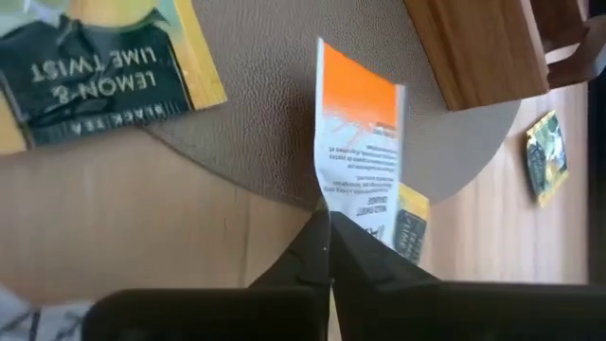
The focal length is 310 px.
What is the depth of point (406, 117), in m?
0.17
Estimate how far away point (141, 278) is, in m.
0.10
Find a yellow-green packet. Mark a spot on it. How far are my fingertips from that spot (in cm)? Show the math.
Where the fingertips would meet: pixel (330, 224), depth ≈ 10.9 cm
Yellow-green packet: pixel (545, 152), depth ≈ 26.5 cm
Ahead = object depth - fingertip depth = 26.5 - 10.9 = 15.6 cm
Right of the fingertips ≈ 20.4 cm
Down from the fingertips ≈ -3.6 cm
Total distance = √(ahead² + right² + down²) = √(15.6² + 20.4² + (-3.6)²) = 25.9 cm
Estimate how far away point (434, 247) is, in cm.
18.1
